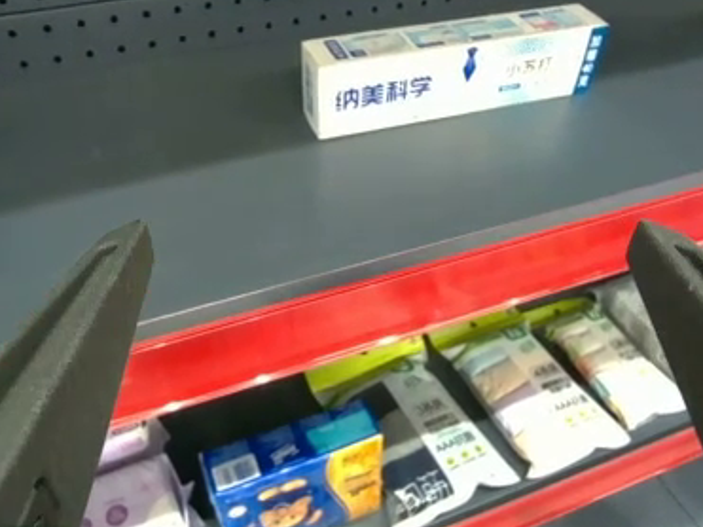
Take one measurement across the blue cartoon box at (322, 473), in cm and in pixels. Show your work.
Physical size ≈ 15.8 cm
Edges: (216, 510), (382, 454)
Apparent size = √((382 - 216)² + (510 - 454)²) = 175 px
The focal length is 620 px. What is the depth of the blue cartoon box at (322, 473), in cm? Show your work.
Depth = focal length · physical size / apparent size = 620 · 15.8 / 175 = 56.0 cm
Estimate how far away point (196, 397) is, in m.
0.32
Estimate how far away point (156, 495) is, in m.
0.58
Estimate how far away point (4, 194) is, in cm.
39.2
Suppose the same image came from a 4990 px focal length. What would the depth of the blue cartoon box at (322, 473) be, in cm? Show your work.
Depth = focal length · physical size / apparent size = 4990 · 15.8 / 175 = 450.5 cm
